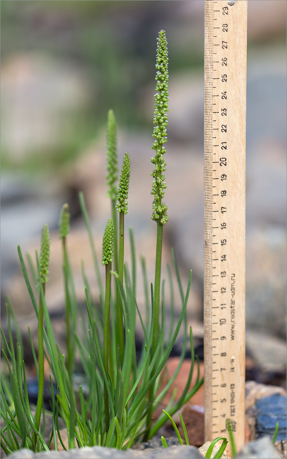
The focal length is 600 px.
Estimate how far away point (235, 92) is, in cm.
40.0
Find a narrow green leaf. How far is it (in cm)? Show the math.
Position in the image: (174, 427)
Edges: (164, 409), (182, 444)
Apparent span = sqrt((182 - 164)**2 + (444 - 409)**2) = 39 px
Actual span ~ 2.4 cm
Distance = focal length * actual span / apparent span = 600 * 2.4 / 39 = 36.9 cm
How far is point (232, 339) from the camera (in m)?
0.425
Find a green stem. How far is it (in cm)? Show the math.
Position in the image: (156, 314)
Edges: (146, 440), (160, 224)
Apparent span = sqrt((160 - 146)**2 + (440 - 224)**2) = 216 px
Actual span ~ 13.9 cm
Distance = focal length * actual span / apparent span = 600 * 13.9 / 216 = 38.6 cm
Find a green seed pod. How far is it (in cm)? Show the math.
Position in the image: (160, 129)
Edges: (160, 222), (163, 30)
Apparent span = sqrt((163 - 160)**2 + (222 - 30)**2) = 192 px
Actual span ~ 11.5 cm
Distance = focal length * actual span / apparent span = 600 * 11.5 / 192 = 35.9 cm
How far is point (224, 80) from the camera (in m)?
0.397
